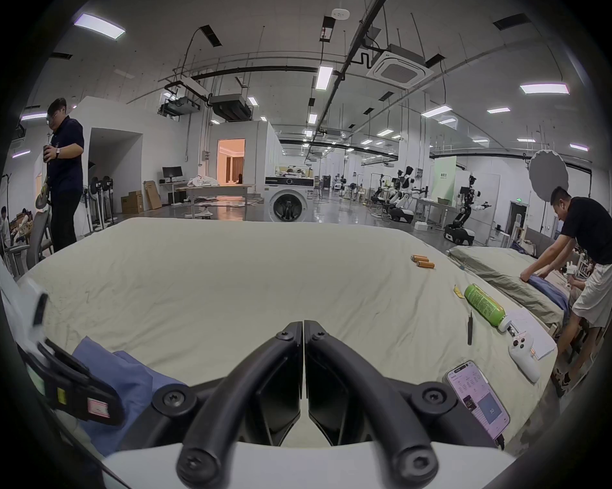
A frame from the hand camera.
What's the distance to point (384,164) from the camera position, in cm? 717 centimeters.
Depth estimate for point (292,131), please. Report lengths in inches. 291 inches.
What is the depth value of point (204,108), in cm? 485 centimeters.
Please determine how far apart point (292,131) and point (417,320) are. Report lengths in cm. 890 centimeters.
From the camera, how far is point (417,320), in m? 0.33 meters.
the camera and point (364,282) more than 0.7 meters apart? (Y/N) N.
